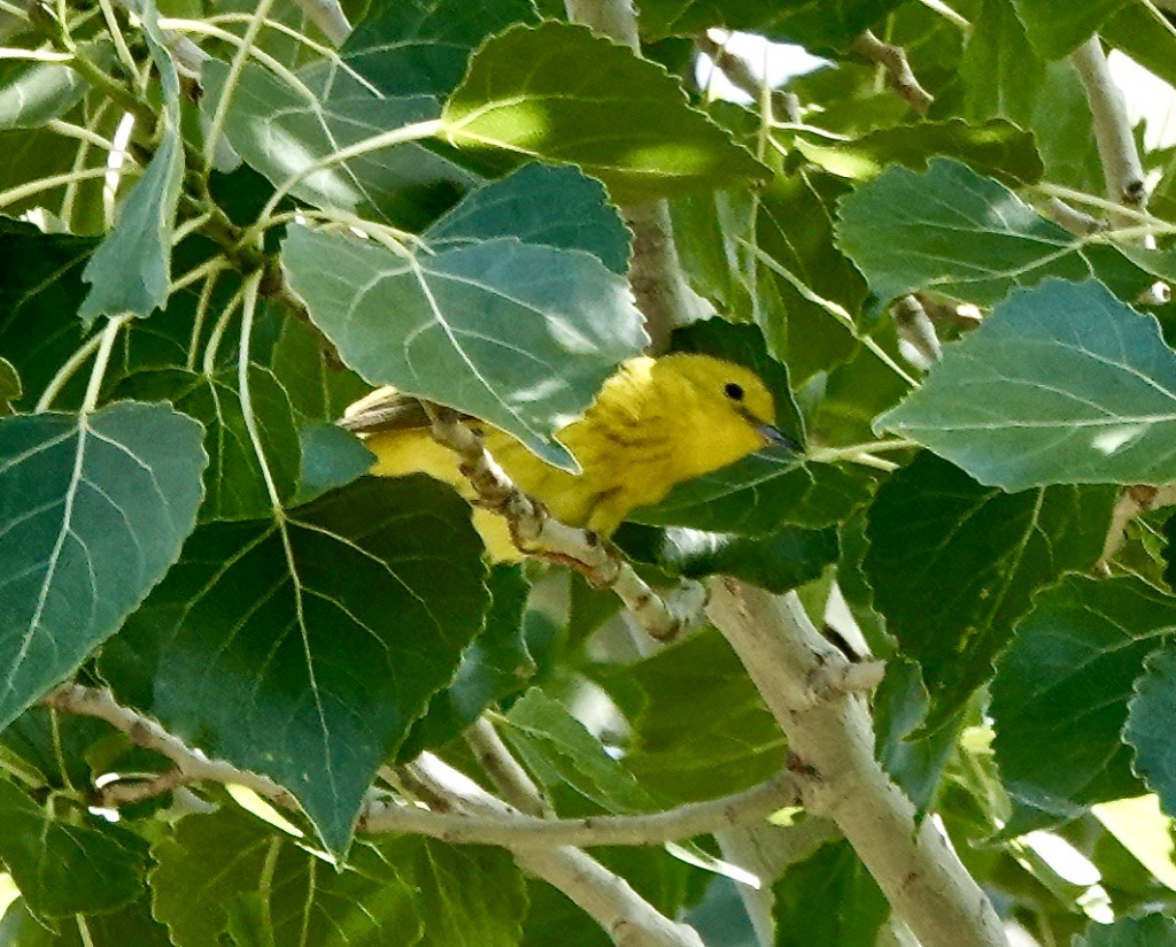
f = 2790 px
The width of the leaf stem located at (246, 392) is 0.2 cm.
Edge to edge, the green leaf located at (309, 639) spans 7.4 cm.
In this photo, of the green leaf located at (309, 639) and the thin twig located at (585, 828), the more distant one is the thin twig.
